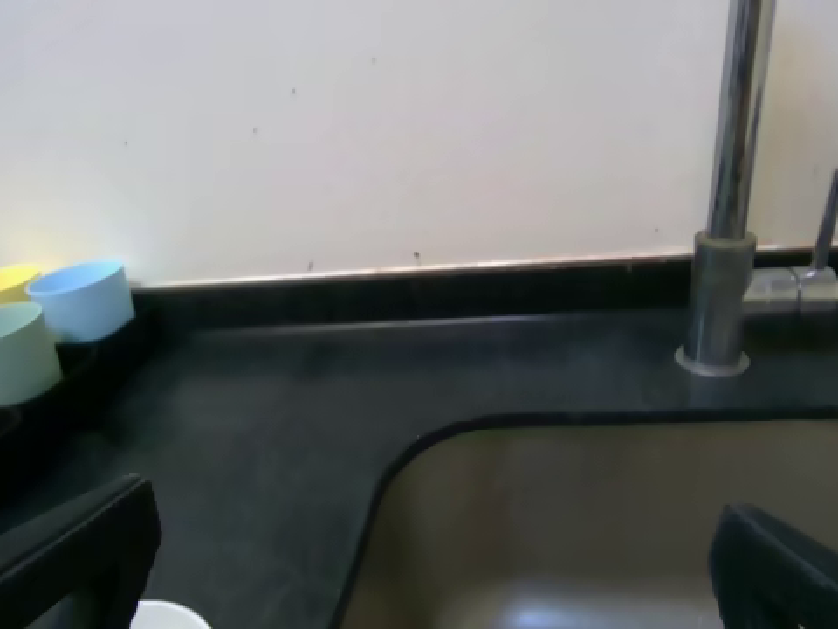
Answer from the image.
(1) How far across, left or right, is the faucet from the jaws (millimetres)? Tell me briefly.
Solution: From here, 191 mm to the right.
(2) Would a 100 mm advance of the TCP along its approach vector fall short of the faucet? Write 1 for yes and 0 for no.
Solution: 1
